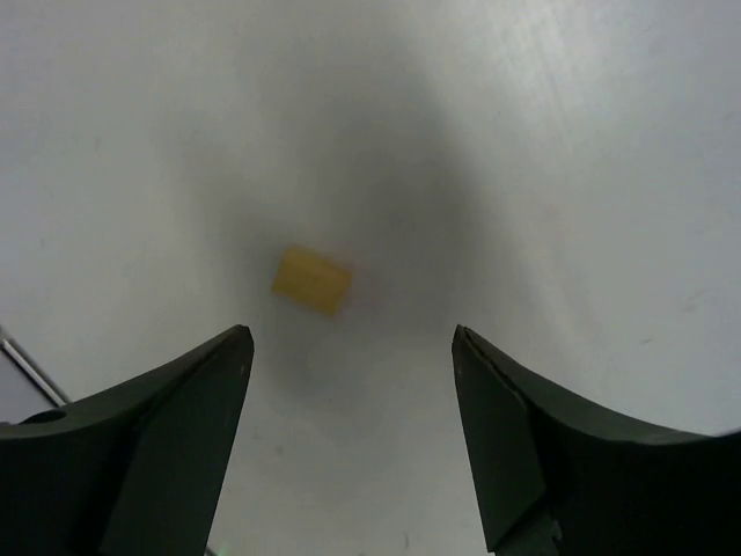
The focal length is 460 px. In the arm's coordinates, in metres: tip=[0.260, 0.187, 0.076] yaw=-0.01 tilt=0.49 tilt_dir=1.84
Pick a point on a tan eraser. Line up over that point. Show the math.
Tan eraser: at (309, 278)
Spot straight below the gripper: (377, 264)
Error right in the image ≈ -0.029 m
Error up in the image ≈ -0.004 m
Image right, in the arm's axes = (cos(yaw), sin(yaw)) = (cos(-0.01), sin(-0.01)) = (1.000, -0.010)
Image up, in the arm's axes = (-sin(yaw), cos(yaw)) = (0.010, 1.000)
Move = error right · image right + error up · image up = -0.029 · (1.000, -0.010) + (-0.004) · (0.010, 1.000) = (-0.029, -0.004) m
New position = tip + move = (0.260, 0.187) + (-0.029, -0.004) = (0.231, 0.183) m
Distance to move = √((-0.029)² + (-0.004)²) = 0.029 m
Lined up before the move (within 0.02 m)? 0.029 ≥ 0.02, so no
